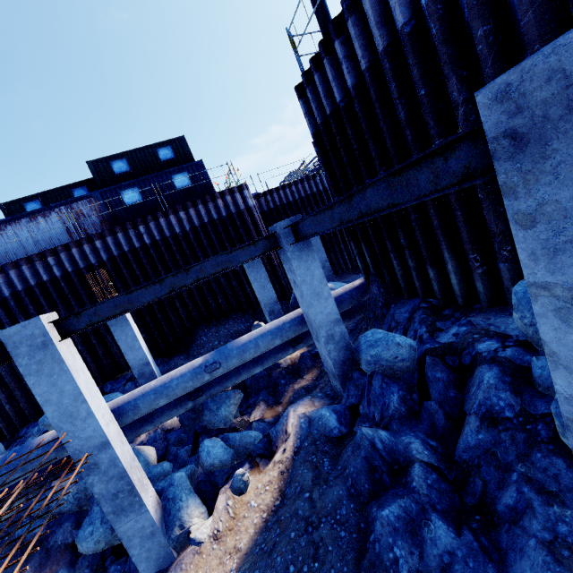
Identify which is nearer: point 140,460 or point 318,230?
point 318,230

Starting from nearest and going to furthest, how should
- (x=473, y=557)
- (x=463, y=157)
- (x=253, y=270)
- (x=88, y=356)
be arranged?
1. (x=463, y=157)
2. (x=473, y=557)
3. (x=253, y=270)
4. (x=88, y=356)

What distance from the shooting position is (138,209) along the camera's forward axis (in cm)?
1598

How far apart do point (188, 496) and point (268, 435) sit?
2.03 m

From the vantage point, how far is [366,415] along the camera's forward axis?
5.41m

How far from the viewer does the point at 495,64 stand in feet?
11.8

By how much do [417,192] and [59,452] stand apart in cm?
885

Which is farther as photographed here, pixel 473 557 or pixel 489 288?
pixel 489 288

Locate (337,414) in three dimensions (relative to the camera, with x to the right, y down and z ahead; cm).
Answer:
(102, 255, 568)

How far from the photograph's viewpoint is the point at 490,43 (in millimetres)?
3557

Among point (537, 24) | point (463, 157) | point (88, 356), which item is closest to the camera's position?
point (463, 157)

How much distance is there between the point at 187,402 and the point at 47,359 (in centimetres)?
394

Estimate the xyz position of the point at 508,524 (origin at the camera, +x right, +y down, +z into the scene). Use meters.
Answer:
(2.19, 2.35, 2.84)

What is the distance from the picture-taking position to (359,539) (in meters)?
3.48

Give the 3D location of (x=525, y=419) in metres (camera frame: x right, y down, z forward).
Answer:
(2.70, 1.51, 3.25)

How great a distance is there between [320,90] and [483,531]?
811cm

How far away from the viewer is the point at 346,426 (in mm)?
5449

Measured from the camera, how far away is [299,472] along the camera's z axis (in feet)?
16.3

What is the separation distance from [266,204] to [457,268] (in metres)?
16.1

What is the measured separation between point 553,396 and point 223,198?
48.2 feet

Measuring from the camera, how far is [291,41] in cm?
741

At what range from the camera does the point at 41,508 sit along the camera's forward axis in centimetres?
391

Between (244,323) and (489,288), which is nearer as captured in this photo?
(489,288)
